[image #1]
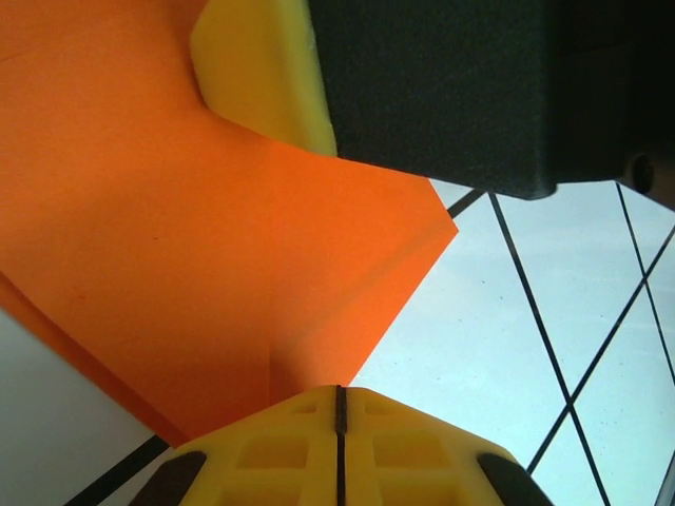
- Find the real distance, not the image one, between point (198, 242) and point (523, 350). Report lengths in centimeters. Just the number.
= 12.5
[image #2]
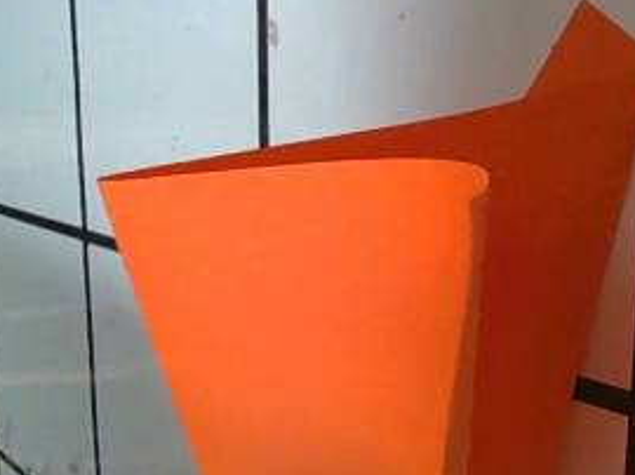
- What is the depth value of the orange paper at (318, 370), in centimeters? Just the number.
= 12.1
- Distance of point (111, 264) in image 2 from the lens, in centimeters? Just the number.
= 27.6
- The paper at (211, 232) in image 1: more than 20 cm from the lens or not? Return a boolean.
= False
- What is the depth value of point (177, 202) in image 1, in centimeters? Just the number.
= 8.6
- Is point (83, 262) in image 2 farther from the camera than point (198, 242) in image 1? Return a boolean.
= True
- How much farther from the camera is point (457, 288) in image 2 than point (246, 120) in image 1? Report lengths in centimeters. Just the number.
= 2.5
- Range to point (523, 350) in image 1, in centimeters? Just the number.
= 15.5
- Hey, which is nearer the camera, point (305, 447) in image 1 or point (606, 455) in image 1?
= point (305, 447) in image 1
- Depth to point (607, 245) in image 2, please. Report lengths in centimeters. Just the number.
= 13.1
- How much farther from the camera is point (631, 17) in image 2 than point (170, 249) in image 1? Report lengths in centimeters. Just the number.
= 4.2
